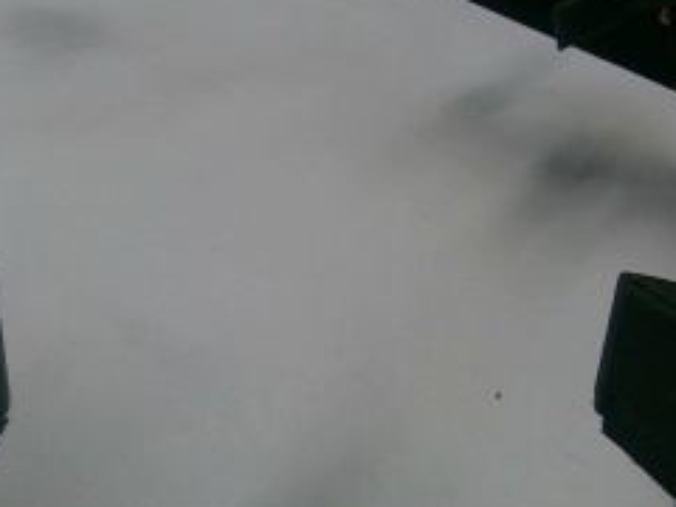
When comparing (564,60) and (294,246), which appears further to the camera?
(564,60)

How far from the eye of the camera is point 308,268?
0.244 meters

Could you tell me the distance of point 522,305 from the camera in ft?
0.893

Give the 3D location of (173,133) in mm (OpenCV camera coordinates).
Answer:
(-78, -57, 281)

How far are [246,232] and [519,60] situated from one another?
33.7cm

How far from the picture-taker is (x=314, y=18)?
1.433 ft

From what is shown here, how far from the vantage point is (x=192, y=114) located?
0.298 meters

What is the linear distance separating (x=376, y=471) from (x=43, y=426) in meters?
0.098

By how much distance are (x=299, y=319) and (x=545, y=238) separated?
0.502 ft

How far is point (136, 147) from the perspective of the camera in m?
0.265

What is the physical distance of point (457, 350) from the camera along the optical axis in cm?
23.8

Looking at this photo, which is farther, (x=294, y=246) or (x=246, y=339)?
(x=294, y=246)

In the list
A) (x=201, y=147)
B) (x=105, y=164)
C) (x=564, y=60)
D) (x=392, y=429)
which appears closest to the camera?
(x=392, y=429)

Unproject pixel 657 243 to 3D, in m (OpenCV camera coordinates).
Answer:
(0.166, -0.005, 0.349)

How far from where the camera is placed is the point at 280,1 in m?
0.442

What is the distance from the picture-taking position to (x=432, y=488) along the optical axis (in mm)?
190

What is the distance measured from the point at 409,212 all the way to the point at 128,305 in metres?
0.146

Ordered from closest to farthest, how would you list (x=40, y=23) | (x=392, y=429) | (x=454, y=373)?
1. (x=392, y=429)
2. (x=454, y=373)
3. (x=40, y=23)

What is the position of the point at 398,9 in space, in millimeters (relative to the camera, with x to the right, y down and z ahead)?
(47, -197, 505)

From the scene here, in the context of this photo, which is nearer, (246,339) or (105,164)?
(246,339)

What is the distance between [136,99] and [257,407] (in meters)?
0.178

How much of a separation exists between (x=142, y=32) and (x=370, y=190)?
0.169 m

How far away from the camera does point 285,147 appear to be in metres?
0.304
